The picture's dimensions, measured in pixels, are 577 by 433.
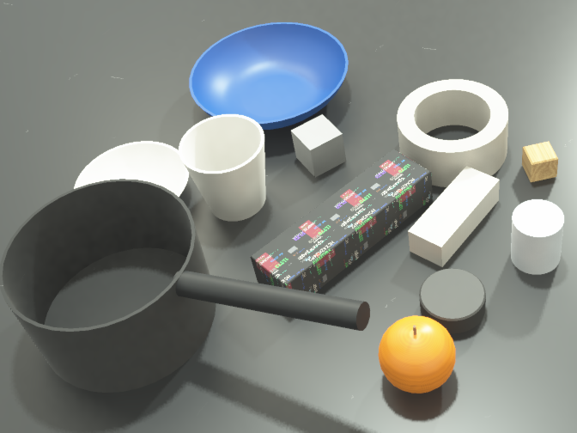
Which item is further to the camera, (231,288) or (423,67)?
(423,67)

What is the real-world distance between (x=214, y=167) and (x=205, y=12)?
327 millimetres

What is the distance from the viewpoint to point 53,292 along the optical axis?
858 millimetres

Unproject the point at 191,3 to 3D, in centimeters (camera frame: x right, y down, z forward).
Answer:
(-12.8, -27.9, 118.0)

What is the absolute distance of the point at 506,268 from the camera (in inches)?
31.71

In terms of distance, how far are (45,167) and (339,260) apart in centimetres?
37.5

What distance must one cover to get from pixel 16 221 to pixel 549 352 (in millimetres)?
555

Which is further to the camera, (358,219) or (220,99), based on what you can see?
(220,99)

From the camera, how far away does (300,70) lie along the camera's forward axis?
1040 mm

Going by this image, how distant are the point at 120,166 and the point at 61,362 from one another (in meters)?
0.269

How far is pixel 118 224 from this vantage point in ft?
2.834

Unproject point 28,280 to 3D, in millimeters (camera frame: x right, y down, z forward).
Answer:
(-235, 58, 818)

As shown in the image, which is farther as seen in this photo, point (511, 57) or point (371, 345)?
point (511, 57)

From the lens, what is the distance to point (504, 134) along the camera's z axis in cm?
86.8

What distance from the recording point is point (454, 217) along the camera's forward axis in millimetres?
818

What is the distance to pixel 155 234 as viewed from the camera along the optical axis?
2.852ft

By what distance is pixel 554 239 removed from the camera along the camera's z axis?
0.764 m
